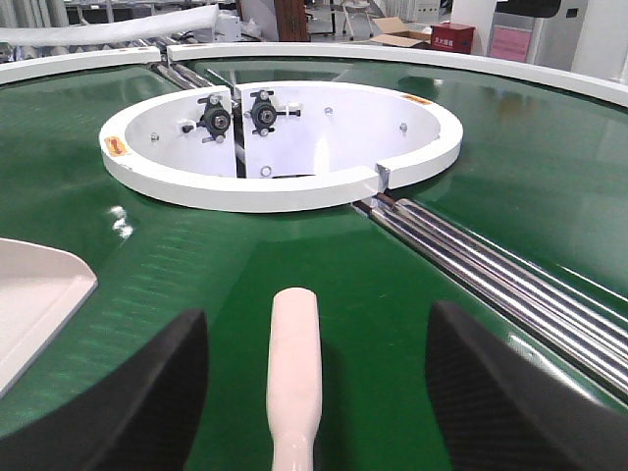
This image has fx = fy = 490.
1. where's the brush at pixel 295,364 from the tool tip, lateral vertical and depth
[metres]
0.012 left / 0.148 down / 0.183 forward
